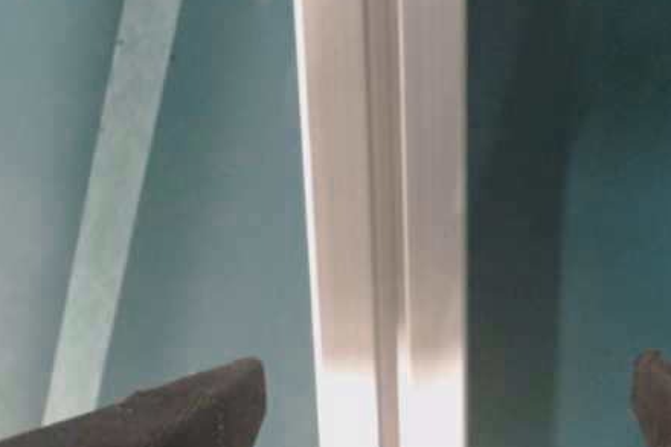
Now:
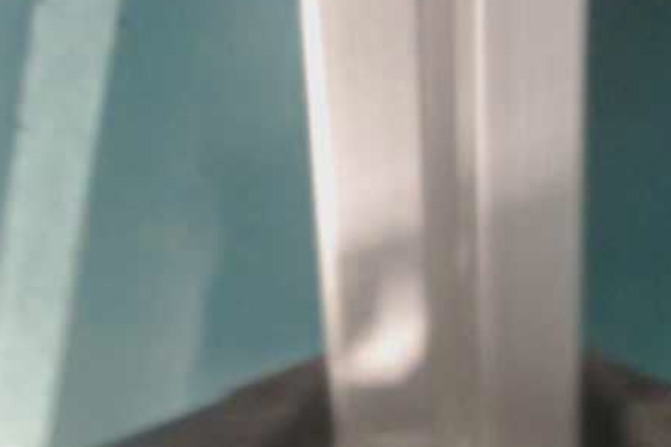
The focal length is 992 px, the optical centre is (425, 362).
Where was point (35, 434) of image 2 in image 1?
[100, 351]
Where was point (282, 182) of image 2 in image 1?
[284, 172]
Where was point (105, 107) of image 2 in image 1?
[160, 117]
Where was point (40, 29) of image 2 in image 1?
[117, 62]
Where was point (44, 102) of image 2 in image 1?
[118, 113]
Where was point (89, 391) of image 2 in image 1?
[140, 321]
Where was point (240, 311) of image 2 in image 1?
[251, 265]
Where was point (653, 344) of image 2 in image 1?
[551, 296]
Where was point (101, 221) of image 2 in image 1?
[154, 198]
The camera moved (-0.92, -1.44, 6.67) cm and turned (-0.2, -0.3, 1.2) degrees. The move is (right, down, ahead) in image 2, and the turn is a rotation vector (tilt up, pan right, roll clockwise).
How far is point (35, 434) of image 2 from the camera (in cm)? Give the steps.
Match in image 1: (100, 351)
Lens distortion: small
Without the rotation = (100, 351) rotated by (0.2, 0.3, -1.2) degrees = (106, 354)
Parallax in y = 354 - 434 = -80 px
Pixels from centre = 354 - 362 = -8 px
Depth = (focal length * move down - pixels from centre * move ahead) / parallax = (992 * (-1.44) - (-8) * 6.67) / (-80) = (-1428.48 - (-53.36)) / (-80) = -1375.12 / (-80) = 17.2 cm
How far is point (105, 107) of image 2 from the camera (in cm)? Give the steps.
Match in image 1: (160, 117)
Lens distortion: small
Without the rotation = (160, 117) rotated by (0.2, 0.3, -1.2) degrees = (160, 119)
Parallax in x = 160 - 105 = 55 px
Pixels from centre = 160 - 425 = -265 px
Depth = (focal length * move right - pixels from centre * move ahead) / parallax = (992 * (-0.92) - (-265) * 6.67) / 55 = (-912.64 - (-1767.55)) / 55 = 854.91 / 55 = 15.5 cm
